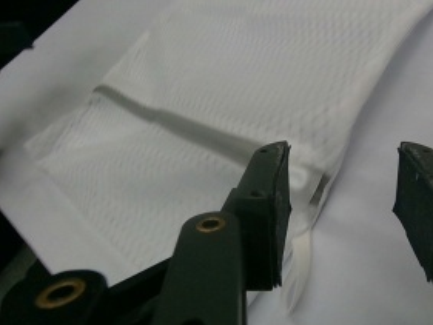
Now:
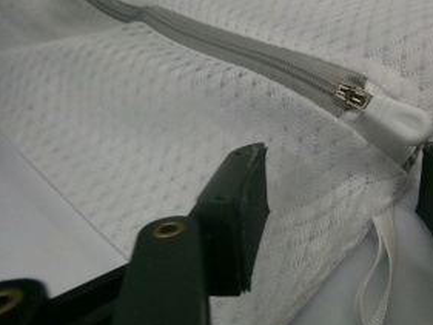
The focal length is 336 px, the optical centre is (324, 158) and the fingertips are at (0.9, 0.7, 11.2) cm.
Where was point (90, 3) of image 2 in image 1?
[126, 111]
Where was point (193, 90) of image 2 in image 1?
[189, 172]
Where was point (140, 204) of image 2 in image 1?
[161, 248]
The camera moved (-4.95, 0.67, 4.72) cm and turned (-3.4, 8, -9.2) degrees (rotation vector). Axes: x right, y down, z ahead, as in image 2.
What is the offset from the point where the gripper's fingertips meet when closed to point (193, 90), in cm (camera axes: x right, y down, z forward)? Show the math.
Same point in image 1: (189, 172)
Lens distortion: small
With the camera's turn undone = (189, 172) rotated by (3.4, -8, 9.2) degrees = (132, 125)
Shift in x = 132 − 193 = -61 px
Pixels from centre = 132 − 324 = -192 px
Depth = (focal length × move right − pixels from centre × move ahead) ÷ shift = (336 × (-4.95) − (-192) × 4.72) ÷ (-61) = (-1663.2 − (-906.24)) ÷ (-61) = -756.96 ÷ (-61) = 12.4 cm
Right of the camera = (x − centre x) × depth ÷ focal length = (193 − 324) × 12.4 ÷ 336 = -4.8 cm
Down from the camera = (y − centre y) × depth ÷ focal length = (90 − 158) × 12.4 ÷ 336 = -2.5 cm
From the fingertips = (right, down, depth) − fingertips = (-4.8, -2.5, 12.4) − (0.9, 0.7, 11.2) = (-5.7, -3.2, 1.2) cm
If I closed now, would that point be between the fingertips? no
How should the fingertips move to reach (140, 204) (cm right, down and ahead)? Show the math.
Same point in image 1: (161, 248)
Lens distortion: small
With the camera's turn undone = (161, 248) rotated by (3.4, -8, 9.2) degrees = (89, 201)
Shift in x = 89 − 140 = -51 px
Pixels from centre = 89 − 324 = -235 px
Depth = (focal length × move right − pixels from centre × move ahead) ÷ shift = (336 × (-4.95) − (-235) × 4.72) ÷ (-51) = (-1663.2 − (-1109.2)) ÷ (-51) = -554 ÷ (-51) = 10.9 cm
Right of the camera = (x − centre x) × depth ÷ focal length = (140 − 324) × 10.9 ÷ 336 = -6.0 cm
Down from the camera = (y − centre y) × depth ÷ focal length = (204 − 158) × 10.9 ÷ 336 = 1.5 cm
From the fingertips = (right, down, depth) − fingertips = (-6.0, 1.5, 10.9) − (0.9, 0.7, 11.2) = (-6.9, 0.8, -0.3) cm
If I closed now, would that point be between the fingertips? no
